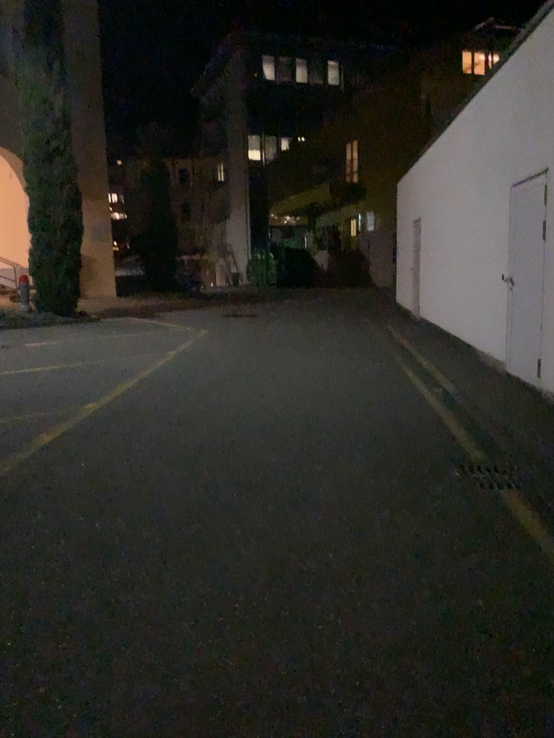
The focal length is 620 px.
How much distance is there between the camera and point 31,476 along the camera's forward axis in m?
3.93

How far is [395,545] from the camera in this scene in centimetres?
307

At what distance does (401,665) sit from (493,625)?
0.48 meters

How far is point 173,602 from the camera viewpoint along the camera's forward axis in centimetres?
255

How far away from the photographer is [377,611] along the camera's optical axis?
250cm

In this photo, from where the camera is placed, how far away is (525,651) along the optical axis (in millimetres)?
2266

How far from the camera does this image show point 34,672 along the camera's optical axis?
6.98 ft

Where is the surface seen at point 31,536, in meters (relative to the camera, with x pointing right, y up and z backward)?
(-1.24, -0.89, -3.14)

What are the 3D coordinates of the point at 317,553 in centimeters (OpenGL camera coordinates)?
(20, -93, -298)

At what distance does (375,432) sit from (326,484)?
100 centimetres

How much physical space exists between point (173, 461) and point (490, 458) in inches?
86.2

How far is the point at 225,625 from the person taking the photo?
240 cm

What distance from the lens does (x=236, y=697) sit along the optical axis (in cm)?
198

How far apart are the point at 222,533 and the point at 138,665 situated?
1.07m

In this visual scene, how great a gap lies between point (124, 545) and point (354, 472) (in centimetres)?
161

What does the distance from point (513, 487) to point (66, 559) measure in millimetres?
2614

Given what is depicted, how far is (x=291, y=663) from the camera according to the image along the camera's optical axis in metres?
2.18

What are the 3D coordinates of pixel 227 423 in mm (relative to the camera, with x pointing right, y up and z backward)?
(-379, -499, -4879)
